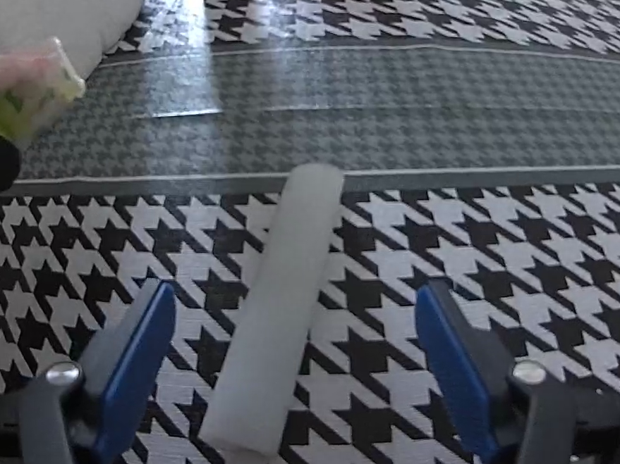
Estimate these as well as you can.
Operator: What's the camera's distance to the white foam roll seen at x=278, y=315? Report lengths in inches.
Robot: I'd estimate 5.2 inches.
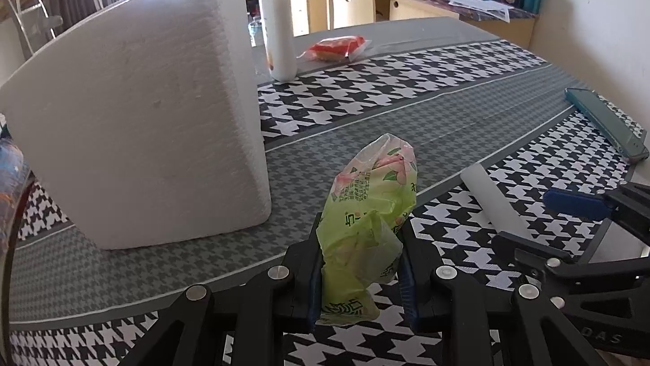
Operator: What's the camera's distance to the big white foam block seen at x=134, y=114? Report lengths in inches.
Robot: I'd estimate 3.8 inches.
